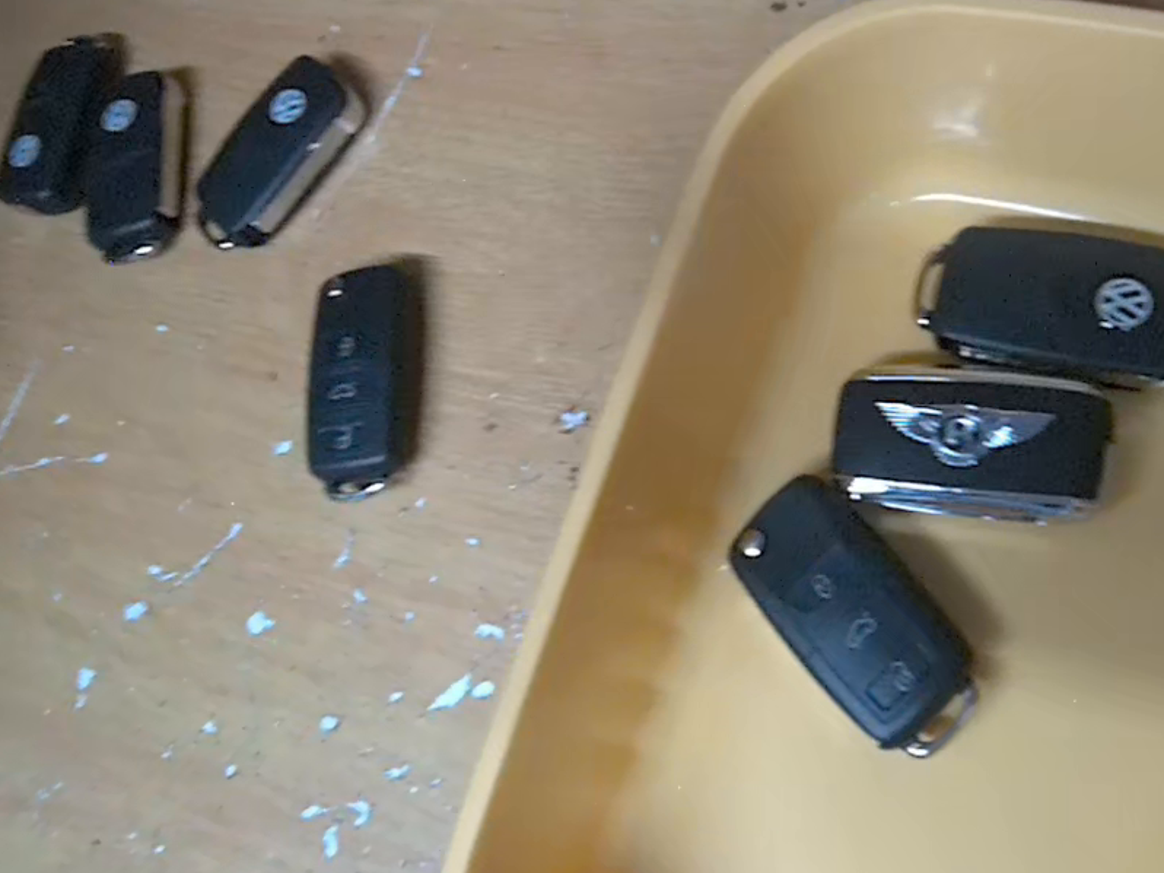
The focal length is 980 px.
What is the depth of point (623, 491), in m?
0.220
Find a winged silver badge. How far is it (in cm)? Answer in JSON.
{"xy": [964, 429], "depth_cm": 23.9}
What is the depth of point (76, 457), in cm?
34.8
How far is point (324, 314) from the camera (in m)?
0.311
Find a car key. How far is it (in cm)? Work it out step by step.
Location: (829, 581)
Opposite edges: (805, 664), (911, 575)
Size in the image = √((911 − 805)² + (664 − 575)²) = 138 px
Actual size ≈ 3.3 cm
Depth = focal length × actual size / size in the image = 980 × 3.3 / 138 = 23.4 cm
